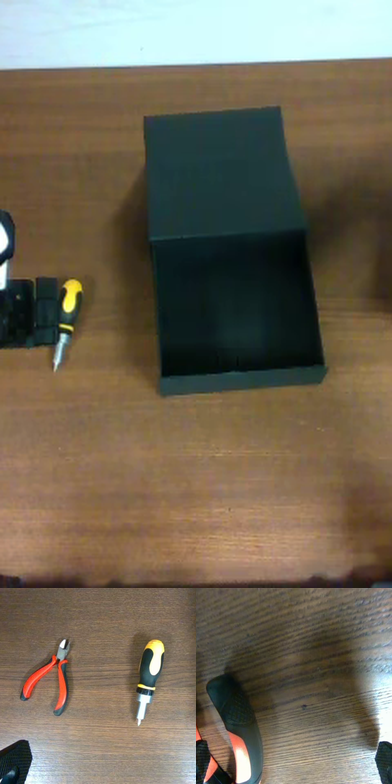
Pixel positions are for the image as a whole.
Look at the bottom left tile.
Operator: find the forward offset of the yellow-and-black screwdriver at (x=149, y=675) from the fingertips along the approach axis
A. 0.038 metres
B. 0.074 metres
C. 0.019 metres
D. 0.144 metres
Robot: D.
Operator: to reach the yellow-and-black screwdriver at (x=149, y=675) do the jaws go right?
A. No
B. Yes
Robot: B.
